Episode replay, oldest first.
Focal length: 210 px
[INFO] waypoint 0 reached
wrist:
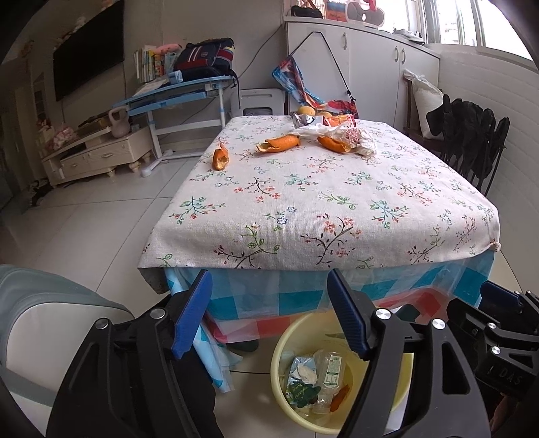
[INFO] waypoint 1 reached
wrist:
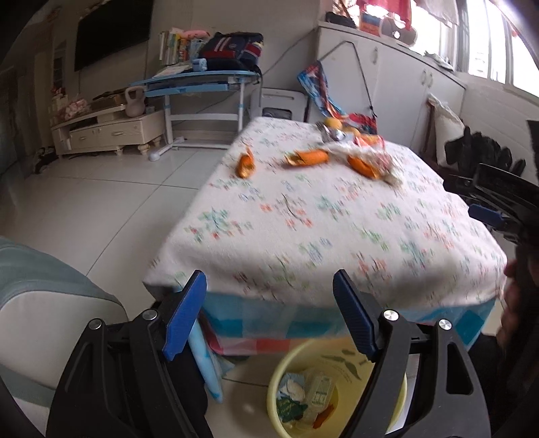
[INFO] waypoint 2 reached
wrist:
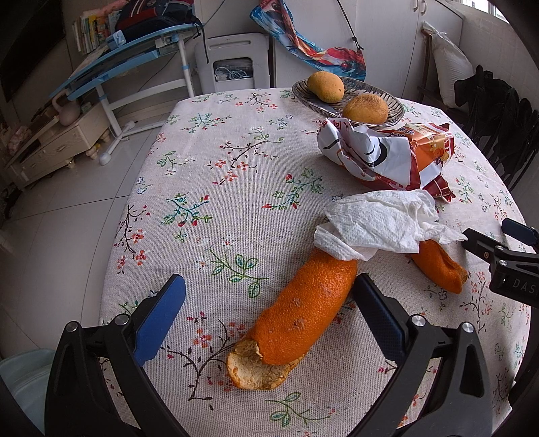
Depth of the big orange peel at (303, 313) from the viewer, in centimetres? Around 8.5 cm.
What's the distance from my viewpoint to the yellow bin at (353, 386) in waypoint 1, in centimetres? Around 31.4 cm.
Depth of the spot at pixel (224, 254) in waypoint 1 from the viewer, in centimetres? Around 16.3 cm.
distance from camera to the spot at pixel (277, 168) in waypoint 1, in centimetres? Around 29.1 cm.
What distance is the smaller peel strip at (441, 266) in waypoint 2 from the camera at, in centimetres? Around 9.6 cm.
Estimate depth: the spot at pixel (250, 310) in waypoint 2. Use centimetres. Around 10.4 cm.
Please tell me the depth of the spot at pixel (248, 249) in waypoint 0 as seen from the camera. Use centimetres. Around 18.8 cm.
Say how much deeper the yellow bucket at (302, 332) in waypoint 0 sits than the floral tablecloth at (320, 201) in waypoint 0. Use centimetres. Around 10.3 cm.
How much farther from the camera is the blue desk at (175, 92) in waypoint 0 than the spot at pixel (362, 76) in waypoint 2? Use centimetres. 17.4 cm.
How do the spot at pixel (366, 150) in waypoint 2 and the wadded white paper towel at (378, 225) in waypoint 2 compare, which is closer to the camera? The wadded white paper towel at (378, 225) in waypoint 2.
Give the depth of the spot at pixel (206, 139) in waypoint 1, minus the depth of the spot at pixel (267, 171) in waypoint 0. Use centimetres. 129.8 cm.
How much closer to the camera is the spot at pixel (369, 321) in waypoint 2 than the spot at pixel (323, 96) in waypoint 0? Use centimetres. 107.1 cm.
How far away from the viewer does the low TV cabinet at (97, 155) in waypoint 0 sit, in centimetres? Around 125.3 cm.
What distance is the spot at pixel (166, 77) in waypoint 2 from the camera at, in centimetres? Around 91.6 cm.
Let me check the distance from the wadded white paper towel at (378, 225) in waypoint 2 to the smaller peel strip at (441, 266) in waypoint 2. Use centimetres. Around 6.3 cm.
